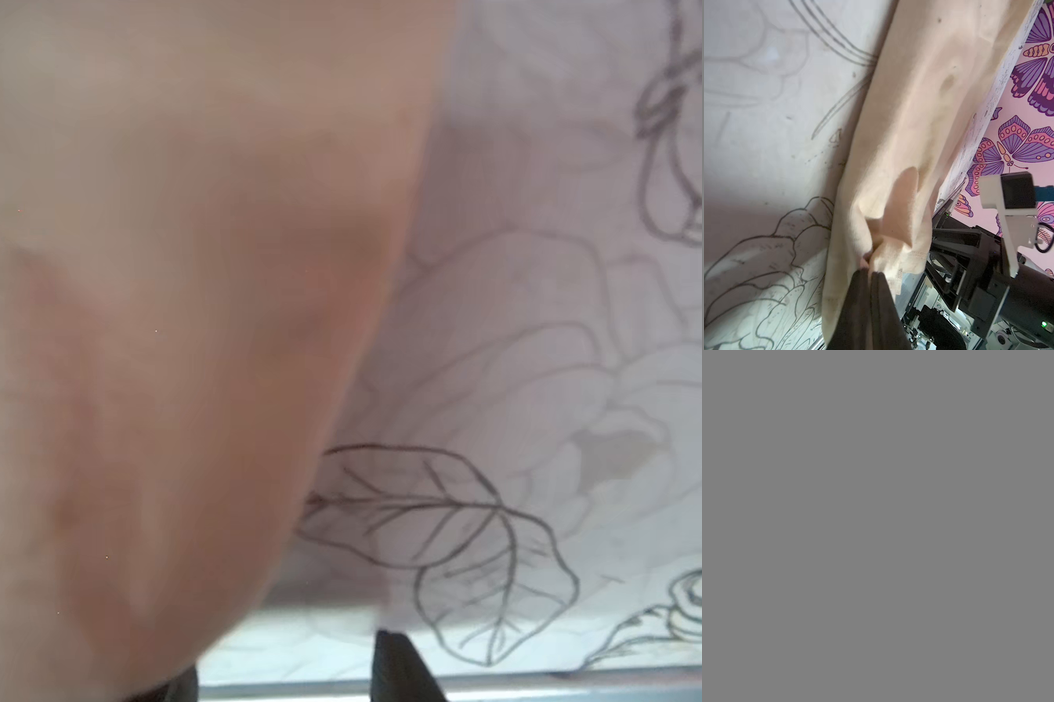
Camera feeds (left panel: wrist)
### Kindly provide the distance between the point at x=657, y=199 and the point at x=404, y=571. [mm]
66 mm.

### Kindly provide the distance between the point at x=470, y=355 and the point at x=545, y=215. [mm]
19 mm.

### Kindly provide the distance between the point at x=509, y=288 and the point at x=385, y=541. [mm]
46 mm.

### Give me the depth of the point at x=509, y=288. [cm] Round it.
7 cm.

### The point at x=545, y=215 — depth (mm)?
66 mm.

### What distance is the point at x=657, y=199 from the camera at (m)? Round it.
0.07 m.

